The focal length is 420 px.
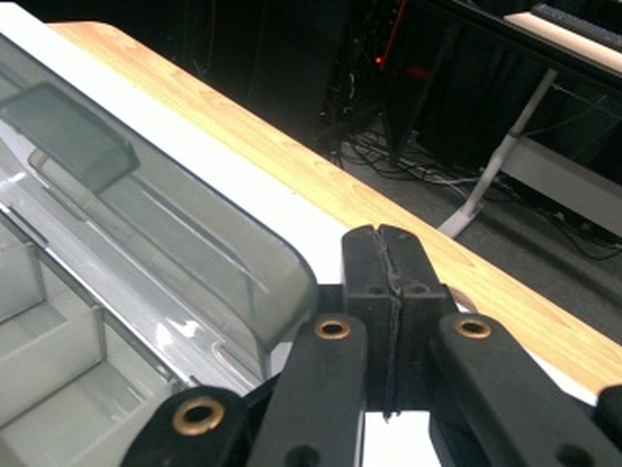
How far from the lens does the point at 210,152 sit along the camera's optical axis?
367 mm

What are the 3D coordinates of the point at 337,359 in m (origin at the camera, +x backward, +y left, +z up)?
(-0.064, -0.004, -0.019)

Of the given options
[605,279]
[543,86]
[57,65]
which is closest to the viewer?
[57,65]

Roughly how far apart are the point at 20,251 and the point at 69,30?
42.6 cm

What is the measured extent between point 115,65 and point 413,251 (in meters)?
0.49

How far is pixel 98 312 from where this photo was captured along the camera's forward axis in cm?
18.5

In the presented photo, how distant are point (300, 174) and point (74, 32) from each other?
0.34 m

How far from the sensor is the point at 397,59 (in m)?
1.86

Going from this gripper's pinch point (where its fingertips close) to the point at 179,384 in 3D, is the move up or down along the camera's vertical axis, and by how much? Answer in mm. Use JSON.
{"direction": "down", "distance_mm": 53}

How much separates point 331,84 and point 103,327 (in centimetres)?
144.6

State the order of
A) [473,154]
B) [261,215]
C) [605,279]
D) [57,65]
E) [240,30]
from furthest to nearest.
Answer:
[473,154] > [605,279] > [240,30] > [57,65] > [261,215]

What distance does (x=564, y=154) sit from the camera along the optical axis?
1587 millimetres

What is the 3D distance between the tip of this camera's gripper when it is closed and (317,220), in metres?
0.22

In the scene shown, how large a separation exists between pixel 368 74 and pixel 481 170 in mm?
675

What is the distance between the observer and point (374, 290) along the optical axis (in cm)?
8.2

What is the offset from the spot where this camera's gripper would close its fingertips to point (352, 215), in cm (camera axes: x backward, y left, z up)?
(-27.5, -2.2, 2.3)

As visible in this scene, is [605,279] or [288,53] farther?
[605,279]

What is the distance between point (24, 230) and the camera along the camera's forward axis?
0.671ft

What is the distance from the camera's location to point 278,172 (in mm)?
407

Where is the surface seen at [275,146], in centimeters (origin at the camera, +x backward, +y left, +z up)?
(-43.9, 3.6, 8.9)

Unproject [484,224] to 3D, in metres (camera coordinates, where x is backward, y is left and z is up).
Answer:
(-1.685, -0.713, 0.035)

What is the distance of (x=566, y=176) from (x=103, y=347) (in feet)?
5.19

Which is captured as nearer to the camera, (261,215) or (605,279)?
(261,215)

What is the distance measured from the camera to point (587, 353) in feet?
1.07

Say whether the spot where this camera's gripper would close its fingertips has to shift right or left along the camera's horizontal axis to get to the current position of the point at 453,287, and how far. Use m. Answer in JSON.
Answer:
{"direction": "right", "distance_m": 0.103}

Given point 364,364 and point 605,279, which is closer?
point 364,364

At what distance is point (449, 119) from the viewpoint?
6.073 feet
